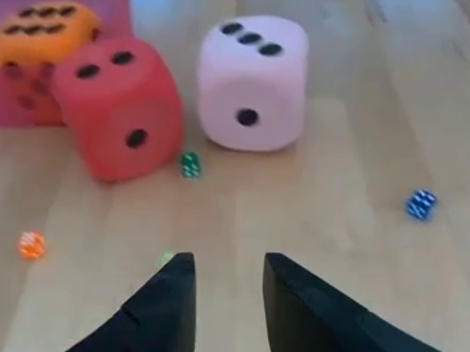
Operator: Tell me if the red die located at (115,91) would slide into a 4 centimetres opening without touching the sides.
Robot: nope
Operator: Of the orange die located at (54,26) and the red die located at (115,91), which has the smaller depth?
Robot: I'd say the red die.
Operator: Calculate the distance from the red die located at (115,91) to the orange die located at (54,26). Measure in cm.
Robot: Roughly 14.1 centimetres in a straight line.
